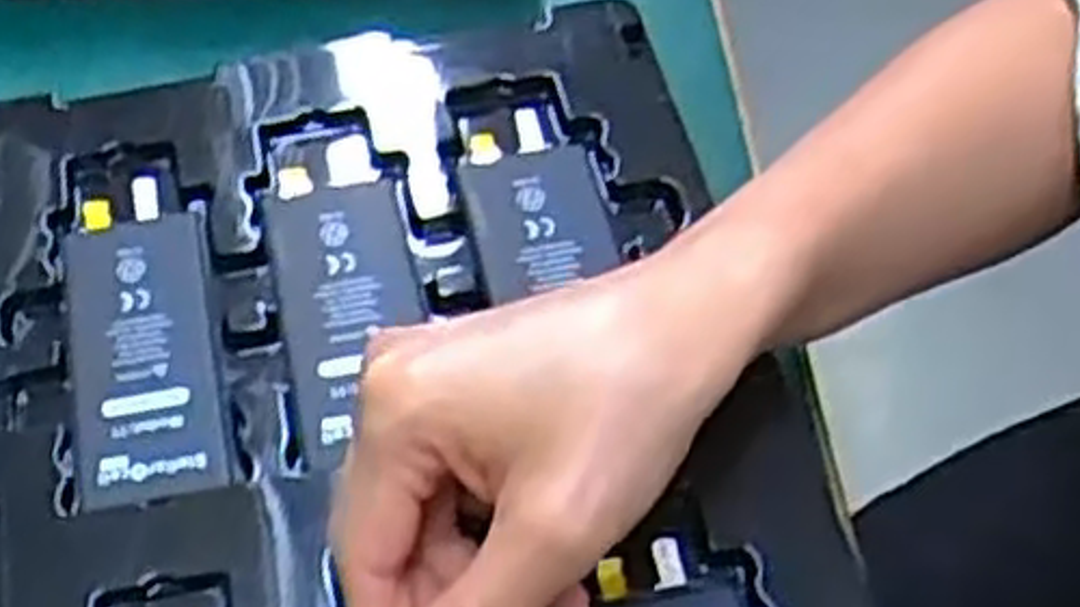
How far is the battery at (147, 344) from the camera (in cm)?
43.2
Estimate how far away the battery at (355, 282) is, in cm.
43.7
